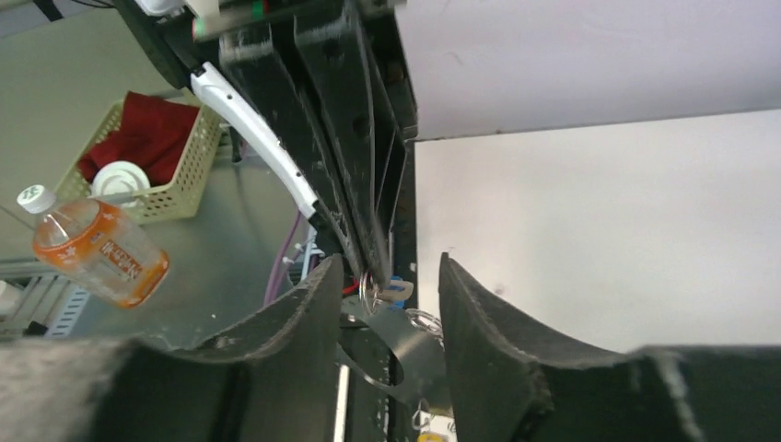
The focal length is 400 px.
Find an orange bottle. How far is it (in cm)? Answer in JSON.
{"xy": [90, 241], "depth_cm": 47.8}
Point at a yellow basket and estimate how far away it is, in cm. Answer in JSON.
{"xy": [169, 202], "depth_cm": 63.3}
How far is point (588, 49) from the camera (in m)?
0.633
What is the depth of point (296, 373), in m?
0.077
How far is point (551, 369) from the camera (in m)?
0.046
